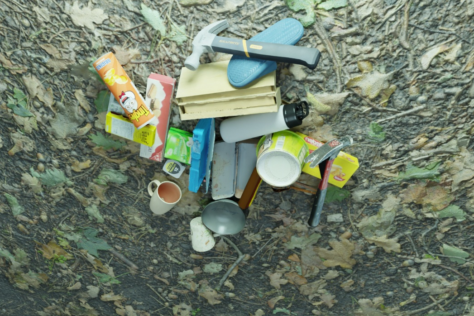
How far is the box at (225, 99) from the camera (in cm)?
106.2
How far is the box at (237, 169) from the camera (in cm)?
125.2
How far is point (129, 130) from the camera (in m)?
1.19
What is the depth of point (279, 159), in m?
1.08
